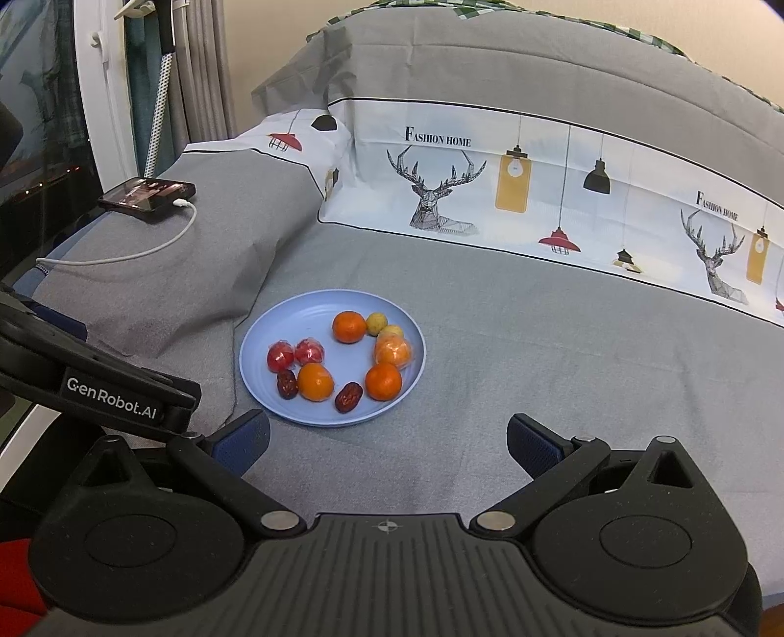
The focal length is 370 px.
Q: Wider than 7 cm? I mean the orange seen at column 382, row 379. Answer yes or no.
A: no
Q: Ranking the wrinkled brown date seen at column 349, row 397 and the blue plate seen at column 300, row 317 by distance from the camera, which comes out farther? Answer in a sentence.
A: When the wrinkled brown date seen at column 349, row 397 and the blue plate seen at column 300, row 317 are compared by camera distance, the farther is the blue plate.
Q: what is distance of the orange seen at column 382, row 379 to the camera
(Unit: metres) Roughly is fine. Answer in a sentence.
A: The orange seen at column 382, row 379 appears at a camera distance of 0.35 m.
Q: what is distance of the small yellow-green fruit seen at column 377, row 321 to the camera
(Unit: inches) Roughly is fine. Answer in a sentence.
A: In this image, the depth of the small yellow-green fruit seen at column 377, row 321 is roughly 17 in.
